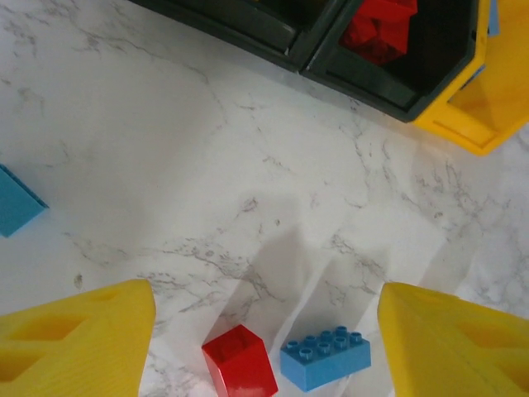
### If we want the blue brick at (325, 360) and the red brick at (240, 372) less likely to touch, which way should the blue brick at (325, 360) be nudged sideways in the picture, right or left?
right

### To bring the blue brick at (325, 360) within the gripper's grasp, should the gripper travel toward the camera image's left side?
no

